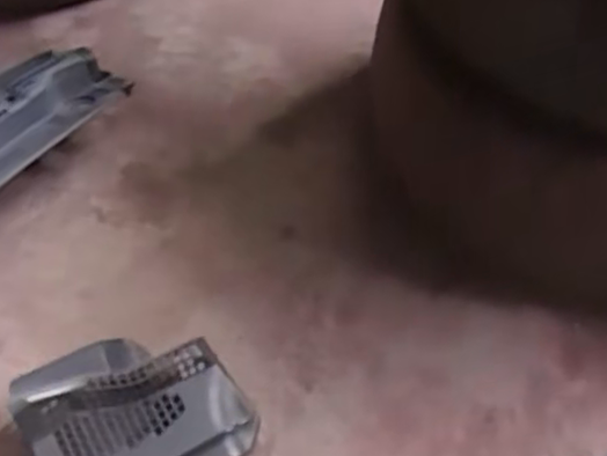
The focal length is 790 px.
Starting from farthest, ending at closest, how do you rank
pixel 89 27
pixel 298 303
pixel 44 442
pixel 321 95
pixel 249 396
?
pixel 89 27
pixel 321 95
pixel 298 303
pixel 249 396
pixel 44 442

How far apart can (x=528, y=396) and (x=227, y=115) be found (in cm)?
50.8

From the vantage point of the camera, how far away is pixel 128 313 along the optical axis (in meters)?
0.81

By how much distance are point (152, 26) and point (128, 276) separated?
479mm

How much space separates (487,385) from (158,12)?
2.367 ft

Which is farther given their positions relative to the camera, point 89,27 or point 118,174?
point 89,27

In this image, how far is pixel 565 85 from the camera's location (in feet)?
2.72

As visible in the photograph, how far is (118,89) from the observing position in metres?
0.94

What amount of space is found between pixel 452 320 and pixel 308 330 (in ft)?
0.51

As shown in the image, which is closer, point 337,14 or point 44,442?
point 44,442

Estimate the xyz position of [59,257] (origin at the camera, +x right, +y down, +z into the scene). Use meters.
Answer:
(-0.264, 0.032, 0.847)

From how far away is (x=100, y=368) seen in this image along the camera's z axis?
708mm

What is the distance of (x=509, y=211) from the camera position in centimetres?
92.9

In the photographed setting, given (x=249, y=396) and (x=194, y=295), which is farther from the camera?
(x=194, y=295)

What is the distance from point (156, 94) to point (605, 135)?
54.7 centimetres

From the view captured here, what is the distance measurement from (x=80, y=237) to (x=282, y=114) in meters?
0.30

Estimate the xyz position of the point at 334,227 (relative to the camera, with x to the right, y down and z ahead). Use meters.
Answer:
(0.037, -0.001, 0.991)

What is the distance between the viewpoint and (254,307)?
83.8cm

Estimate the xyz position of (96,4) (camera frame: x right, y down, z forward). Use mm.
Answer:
(-310, -336, 1164)

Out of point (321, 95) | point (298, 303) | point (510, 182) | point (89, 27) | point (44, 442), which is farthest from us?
point (89, 27)

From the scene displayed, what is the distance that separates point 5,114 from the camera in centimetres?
87.0

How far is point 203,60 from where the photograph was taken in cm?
109.9

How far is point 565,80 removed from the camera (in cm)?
82.4
